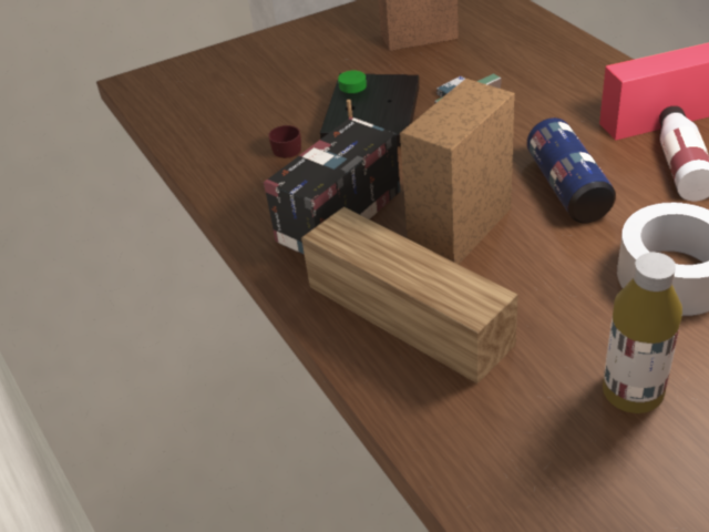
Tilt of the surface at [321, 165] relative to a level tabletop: 0°
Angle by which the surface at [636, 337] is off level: 90°
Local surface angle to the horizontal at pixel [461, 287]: 0°
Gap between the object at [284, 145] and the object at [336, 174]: 8 centimetres
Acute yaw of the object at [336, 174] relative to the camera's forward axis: 43°
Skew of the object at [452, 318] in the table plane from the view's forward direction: 43°
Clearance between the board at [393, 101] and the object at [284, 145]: 2 centimetres
